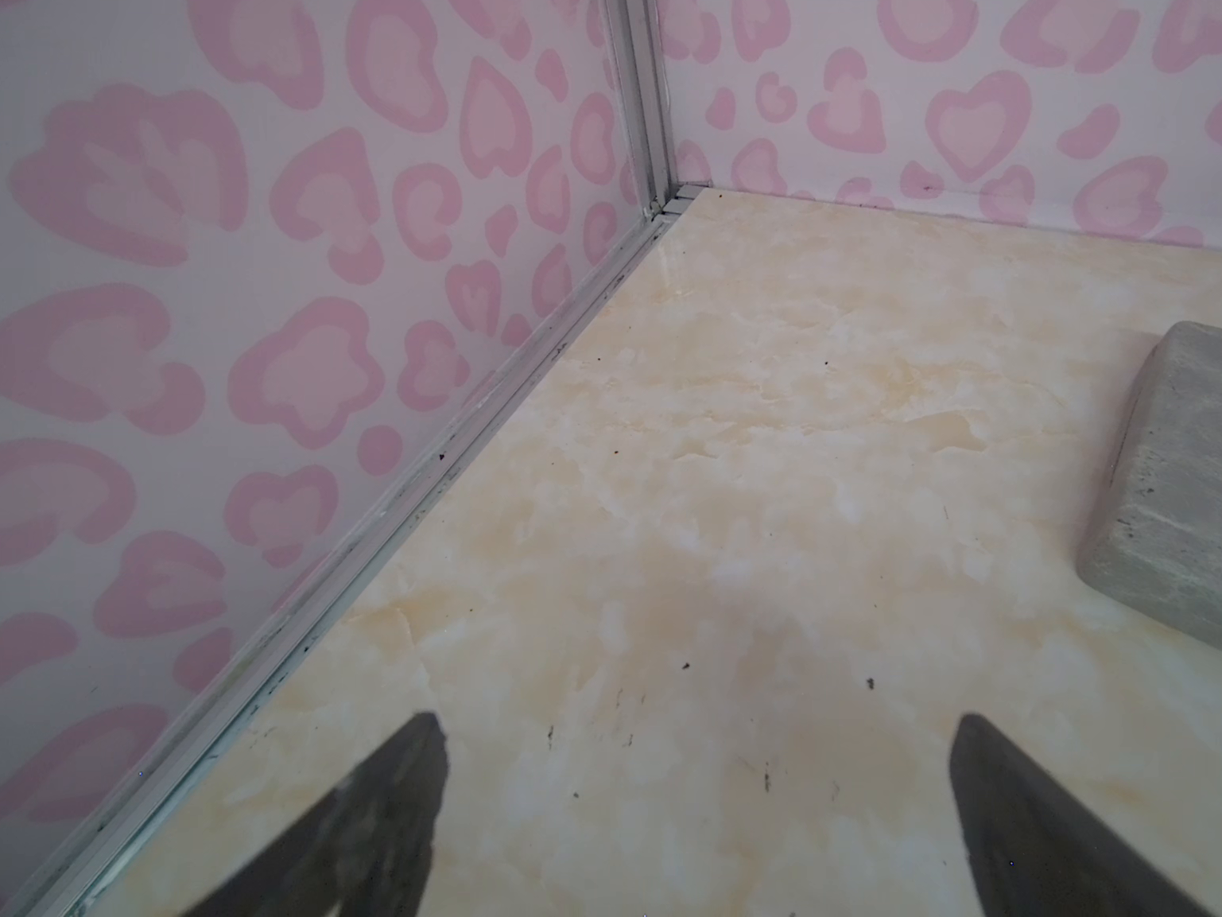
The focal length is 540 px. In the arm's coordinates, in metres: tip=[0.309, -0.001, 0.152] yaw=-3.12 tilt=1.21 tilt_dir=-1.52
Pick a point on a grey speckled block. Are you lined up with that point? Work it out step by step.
Grey speckled block: pixel (1207, 514)
Where the gripper would land if it went straight down: (724, 860)
Offset right in the picture ≈ 0.209 m
Offset up in the picture ≈ 0.100 m
Picture right, in the arm's axes = (cos(yaw), sin(yaw)) = (cos(-3.12), sin(-3.12)) = (-1.000, -0.022)
Picture up, in the arm's axes = (-sin(yaw), cos(yaw)) = (0.022, -1.000)
Move = offset right · picture right + offset up · picture up = 0.209 · (-1.000, -0.022) + 0.100 · (0.022, -1.000) = (-0.207, -0.105) m
Goal = tip + move = (0.309, -0.001) + (-0.207, -0.105) = (0.102, -0.106) m
Distance to move = √((-0.207)² + (-0.105)²) = 0.232 m
Lined up (within 0.02 m)? 0.232 ≥ 0.02, so no
